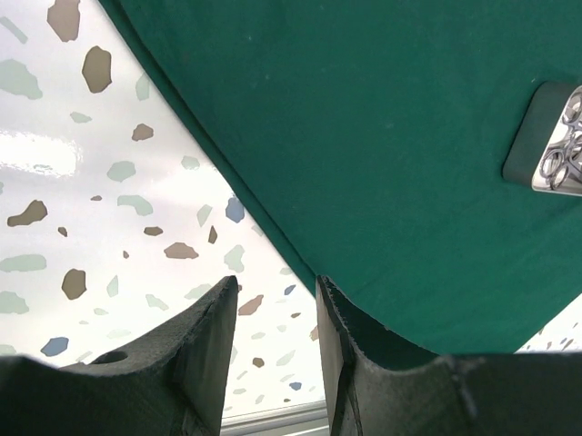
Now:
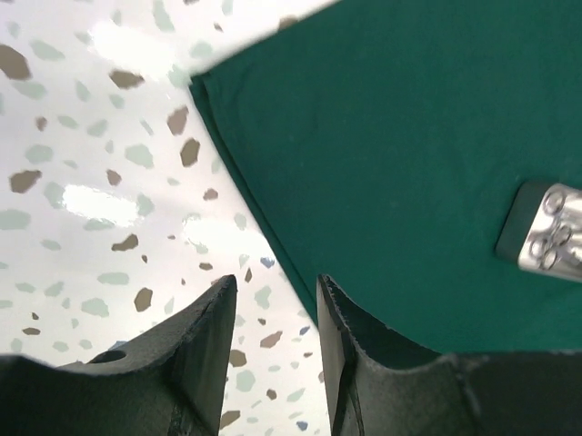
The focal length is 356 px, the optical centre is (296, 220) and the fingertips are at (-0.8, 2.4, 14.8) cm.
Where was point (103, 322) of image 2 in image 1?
[22, 319]
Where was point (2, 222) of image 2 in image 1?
out of view
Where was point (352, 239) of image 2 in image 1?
[340, 174]
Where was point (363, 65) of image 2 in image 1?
out of view
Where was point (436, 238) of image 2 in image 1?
[438, 162]
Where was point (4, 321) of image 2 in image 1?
out of view
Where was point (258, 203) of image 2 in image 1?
[213, 139]
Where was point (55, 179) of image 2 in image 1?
out of view
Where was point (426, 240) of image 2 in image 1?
[428, 166]
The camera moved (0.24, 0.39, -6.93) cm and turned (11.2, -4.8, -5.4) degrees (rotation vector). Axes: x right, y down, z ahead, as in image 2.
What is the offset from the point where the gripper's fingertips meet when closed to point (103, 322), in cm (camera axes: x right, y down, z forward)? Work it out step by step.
Match in image 1: (22, 319)
Lens distortion: small
Without the rotation = (22, 319) rotated by (-11.2, 4.8, 5.4) degrees = (39, 364)
Parallax in x = 39 - 103 = -64 px
Pixels from centre = 39 - 296 = -257 px
Depth = (focal length * move right - pixels from centre * move ahead) / parallax = (356 * 0.24 - (-257) * (-6.93)) / (-64) = (85.44 - 1781.01) / (-64) = -1695.57 / (-64) = 26.5 cm
Right of the camera ≈ -14.7 cm
Down from the camera ≈ 7.6 cm
Offset = (right, down, depth) - fingertips = (-14.7, 7.6, 26.5) - (-0.8, 2.4, 14.8) = (-13.9, 5.2, 11.7) cm
Is that point where the fingertips would close? no
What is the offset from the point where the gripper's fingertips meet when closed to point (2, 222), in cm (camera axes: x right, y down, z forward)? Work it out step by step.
Match in image 1: out of view, so can't triangulate
Depth ≈ 22.8 cm
Right of the camera ≈ -19.2 cm
Down from the camera ≈ 0.1 cm
Offset = (right, down, depth) - fingertips = (-19.2, 0.1, 22.8) - (-0.8, 2.4, 14.8) = (-18.4, -2.3, 8.0) cm
Is that point where the fingertips would close? no
